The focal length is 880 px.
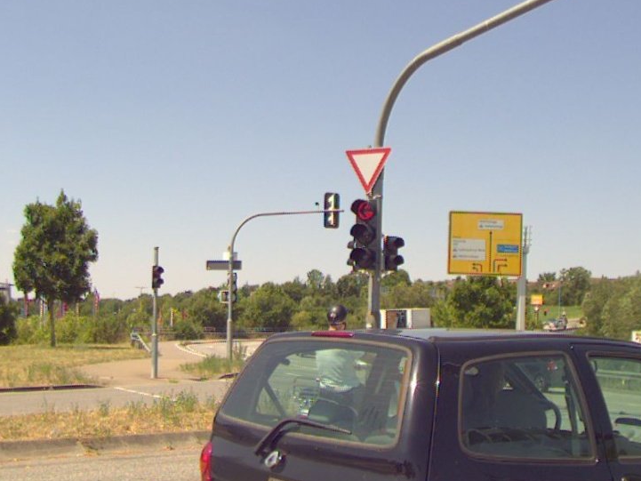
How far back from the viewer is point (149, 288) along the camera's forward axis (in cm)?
2282

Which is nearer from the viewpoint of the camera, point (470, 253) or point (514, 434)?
point (514, 434)

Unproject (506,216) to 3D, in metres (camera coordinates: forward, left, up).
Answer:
(51.51, -10.52, 1.24)

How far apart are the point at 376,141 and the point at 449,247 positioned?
3666cm

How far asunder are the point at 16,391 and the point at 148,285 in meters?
7.61

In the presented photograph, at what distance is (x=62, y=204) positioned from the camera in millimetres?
45415

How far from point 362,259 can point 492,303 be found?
48111 millimetres

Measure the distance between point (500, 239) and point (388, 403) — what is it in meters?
49.3

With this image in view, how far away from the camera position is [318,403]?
3.74 metres

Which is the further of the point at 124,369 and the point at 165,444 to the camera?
the point at 124,369

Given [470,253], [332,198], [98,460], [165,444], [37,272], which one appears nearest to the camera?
[98,460]

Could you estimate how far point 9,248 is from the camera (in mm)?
45082

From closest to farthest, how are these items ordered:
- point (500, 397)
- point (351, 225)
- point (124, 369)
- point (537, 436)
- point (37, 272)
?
1. point (500, 397)
2. point (537, 436)
3. point (351, 225)
4. point (124, 369)
5. point (37, 272)

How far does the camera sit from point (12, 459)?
25.8 feet

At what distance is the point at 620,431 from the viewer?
4.74 meters

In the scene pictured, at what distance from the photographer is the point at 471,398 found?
458 cm

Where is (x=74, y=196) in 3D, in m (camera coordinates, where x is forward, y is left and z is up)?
(46.42, 13.30, 2.23)

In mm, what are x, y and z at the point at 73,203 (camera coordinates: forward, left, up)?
(46334, 13330, 1936)

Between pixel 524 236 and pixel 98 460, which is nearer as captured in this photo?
pixel 98 460

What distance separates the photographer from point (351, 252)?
1464 centimetres

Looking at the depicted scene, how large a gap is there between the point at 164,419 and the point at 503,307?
5599cm

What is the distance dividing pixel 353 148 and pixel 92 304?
57227mm

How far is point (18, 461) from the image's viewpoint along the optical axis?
7.82 metres
